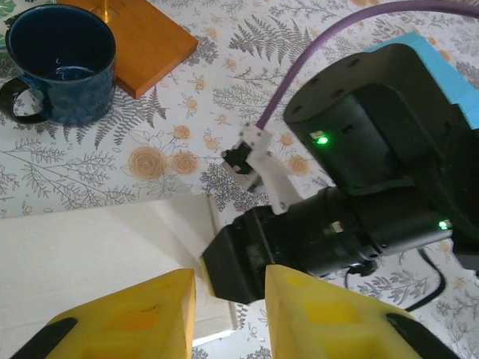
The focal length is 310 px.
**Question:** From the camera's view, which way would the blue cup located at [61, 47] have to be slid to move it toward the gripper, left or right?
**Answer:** right

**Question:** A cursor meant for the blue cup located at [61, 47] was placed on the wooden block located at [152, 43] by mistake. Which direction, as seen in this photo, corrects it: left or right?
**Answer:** left

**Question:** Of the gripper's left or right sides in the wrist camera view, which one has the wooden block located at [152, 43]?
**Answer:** left

